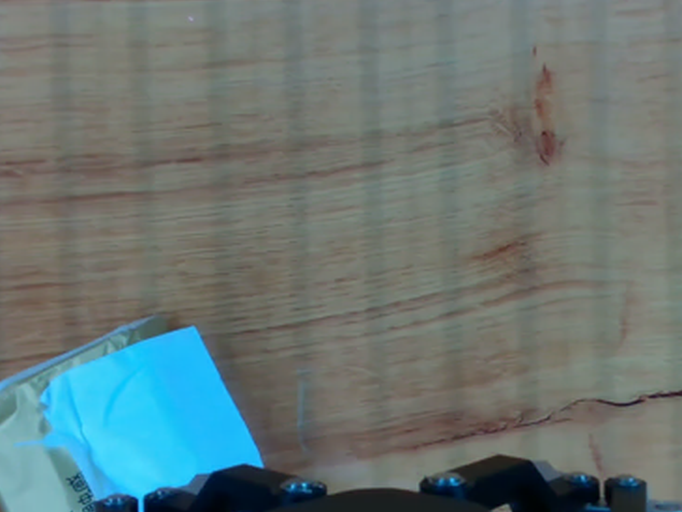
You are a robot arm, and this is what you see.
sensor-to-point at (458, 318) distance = 0.445 m.
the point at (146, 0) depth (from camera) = 0.446 m.
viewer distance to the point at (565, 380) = 0.444 m.
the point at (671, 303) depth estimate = 0.441 m.
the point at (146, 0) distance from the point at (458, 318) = 0.233 m.
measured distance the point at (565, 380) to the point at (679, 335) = 0.065 m.
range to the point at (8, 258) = 0.450 m.
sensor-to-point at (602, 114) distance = 0.441 m.
